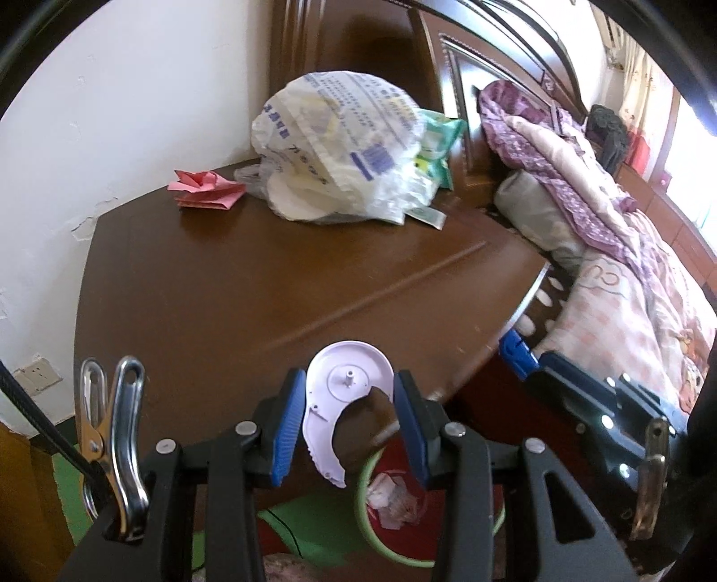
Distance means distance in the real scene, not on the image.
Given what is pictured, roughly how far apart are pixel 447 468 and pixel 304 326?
0.122 metres

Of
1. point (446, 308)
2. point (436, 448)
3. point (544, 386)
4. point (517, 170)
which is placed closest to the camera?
point (436, 448)

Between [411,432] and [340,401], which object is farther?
[340,401]

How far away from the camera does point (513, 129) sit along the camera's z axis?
0.351m

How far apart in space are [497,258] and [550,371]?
17.1 cm

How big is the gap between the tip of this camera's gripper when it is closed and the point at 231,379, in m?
0.065

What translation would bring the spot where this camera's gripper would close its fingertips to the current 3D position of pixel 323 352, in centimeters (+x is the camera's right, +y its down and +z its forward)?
(-1.1, -1.2, 0.2)

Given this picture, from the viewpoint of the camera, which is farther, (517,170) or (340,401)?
(517,170)

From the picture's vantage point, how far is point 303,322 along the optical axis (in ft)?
0.559

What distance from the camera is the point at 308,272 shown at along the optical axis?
201 mm

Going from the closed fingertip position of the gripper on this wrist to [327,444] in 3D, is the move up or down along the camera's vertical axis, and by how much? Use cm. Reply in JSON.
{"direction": "down", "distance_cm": 2.7}

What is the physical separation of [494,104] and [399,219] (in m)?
0.347

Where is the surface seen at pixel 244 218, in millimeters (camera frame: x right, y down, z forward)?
(-101, -86, 247)

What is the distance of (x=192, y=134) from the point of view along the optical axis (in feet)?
0.926

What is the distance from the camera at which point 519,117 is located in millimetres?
358

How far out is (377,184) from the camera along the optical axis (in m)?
0.208

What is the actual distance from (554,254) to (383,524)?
0.617 m

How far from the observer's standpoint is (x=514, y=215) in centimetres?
39.1

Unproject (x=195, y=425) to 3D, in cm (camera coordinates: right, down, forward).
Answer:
(-7.9, 6.3, 11.8)

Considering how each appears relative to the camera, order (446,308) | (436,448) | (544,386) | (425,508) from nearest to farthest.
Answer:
(436,448) < (544,386) < (446,308) < (425,508)

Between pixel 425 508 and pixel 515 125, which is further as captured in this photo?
pixel 425 508

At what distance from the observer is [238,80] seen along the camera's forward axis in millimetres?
262

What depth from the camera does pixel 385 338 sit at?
168mm

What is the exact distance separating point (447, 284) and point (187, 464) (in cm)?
20.3

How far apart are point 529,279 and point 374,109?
21.5 centimetres

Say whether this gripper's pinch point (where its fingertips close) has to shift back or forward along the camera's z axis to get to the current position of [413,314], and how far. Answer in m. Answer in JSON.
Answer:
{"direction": "forward", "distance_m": 0.053}

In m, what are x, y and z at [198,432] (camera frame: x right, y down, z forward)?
(-0.077, 0.066, 0.116)
